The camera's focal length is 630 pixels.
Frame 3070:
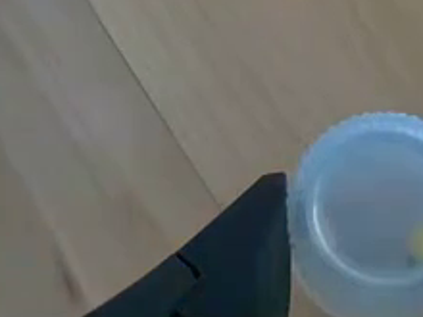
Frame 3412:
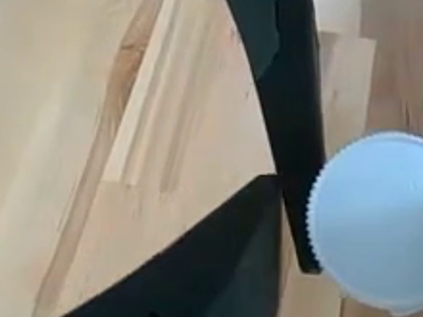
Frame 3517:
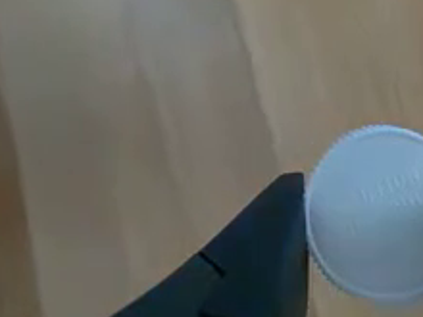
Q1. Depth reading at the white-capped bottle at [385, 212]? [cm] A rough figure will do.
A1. 9

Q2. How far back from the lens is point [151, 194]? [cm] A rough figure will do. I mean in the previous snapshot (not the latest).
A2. 33

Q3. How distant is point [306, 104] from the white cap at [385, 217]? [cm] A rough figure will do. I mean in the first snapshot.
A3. 7

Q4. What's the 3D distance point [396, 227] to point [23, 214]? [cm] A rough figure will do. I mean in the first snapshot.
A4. 26

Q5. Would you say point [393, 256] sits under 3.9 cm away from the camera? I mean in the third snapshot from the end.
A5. No.

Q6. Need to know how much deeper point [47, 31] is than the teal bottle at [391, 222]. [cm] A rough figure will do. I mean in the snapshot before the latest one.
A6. 29

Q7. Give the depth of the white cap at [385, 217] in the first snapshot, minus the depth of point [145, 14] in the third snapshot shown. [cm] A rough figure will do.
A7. -24

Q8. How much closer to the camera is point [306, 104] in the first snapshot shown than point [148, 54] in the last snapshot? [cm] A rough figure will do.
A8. 17

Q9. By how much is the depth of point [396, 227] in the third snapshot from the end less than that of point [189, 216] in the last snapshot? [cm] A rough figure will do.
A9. 22

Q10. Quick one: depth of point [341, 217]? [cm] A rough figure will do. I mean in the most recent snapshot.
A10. 9

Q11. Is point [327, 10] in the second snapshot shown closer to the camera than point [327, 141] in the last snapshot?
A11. No.

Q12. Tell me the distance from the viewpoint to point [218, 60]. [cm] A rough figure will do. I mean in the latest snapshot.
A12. 33

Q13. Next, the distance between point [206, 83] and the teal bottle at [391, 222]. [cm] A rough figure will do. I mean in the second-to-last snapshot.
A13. 27

